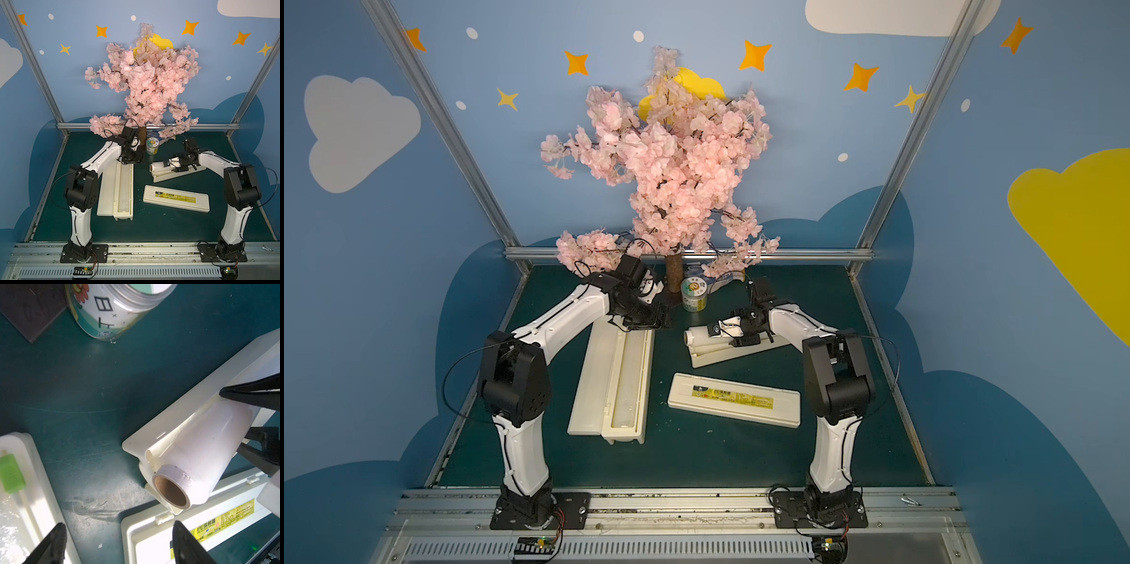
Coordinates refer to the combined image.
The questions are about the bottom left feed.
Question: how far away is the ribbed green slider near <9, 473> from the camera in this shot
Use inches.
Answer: Roughly 3.4 inches.

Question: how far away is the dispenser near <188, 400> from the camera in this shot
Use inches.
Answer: Roughly 8.7 inches.

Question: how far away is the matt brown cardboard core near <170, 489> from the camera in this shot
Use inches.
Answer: Roughly 6.0 inches.

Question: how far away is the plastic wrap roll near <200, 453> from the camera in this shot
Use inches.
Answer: Roughly 6.1 inches.

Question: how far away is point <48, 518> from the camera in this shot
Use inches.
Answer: Roughly 4.2 inches.

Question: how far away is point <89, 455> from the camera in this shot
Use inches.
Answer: Roughly 7.4 inches.

